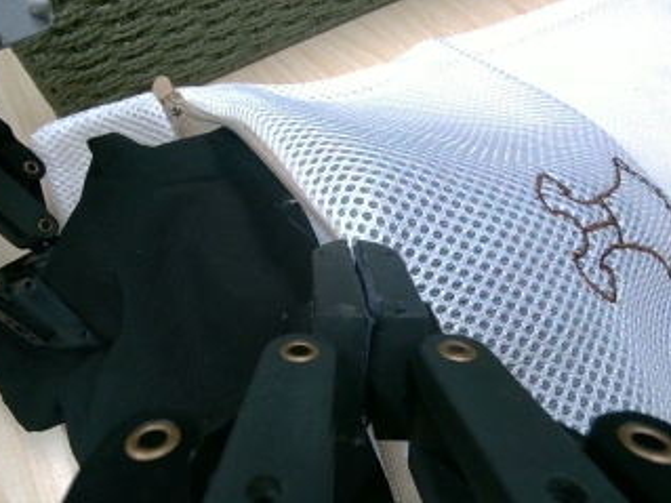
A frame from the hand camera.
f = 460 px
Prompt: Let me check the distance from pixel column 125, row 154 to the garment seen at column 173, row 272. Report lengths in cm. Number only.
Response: 5.6

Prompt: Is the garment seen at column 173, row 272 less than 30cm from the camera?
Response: Yes

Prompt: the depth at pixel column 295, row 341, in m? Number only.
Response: 0.074

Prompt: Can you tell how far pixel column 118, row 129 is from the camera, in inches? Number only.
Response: 7.5

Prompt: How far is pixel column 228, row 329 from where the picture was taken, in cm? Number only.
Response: 17.1

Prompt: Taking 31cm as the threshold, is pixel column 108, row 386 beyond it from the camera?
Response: No

